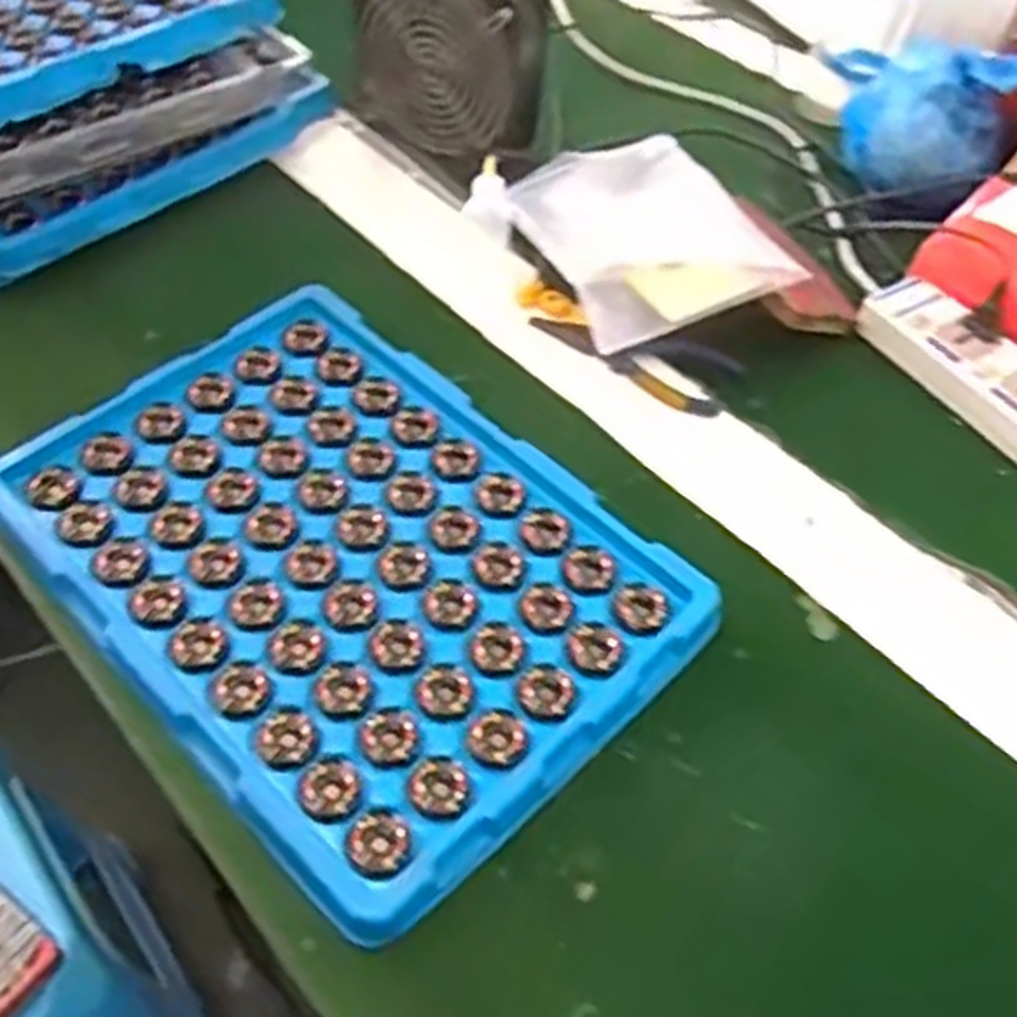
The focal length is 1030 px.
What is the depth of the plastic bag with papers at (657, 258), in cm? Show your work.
Endpoints: (564, 152), (682, 328)
True size ≈ 15.0 cm
Apparent size = sqrt((682 - 564)^2 + (328 - 152)^2) = 212 px
Distance from the camera = focal length * true size / apparent size = 1030 * 15.0 / 212 = 72.9 cm
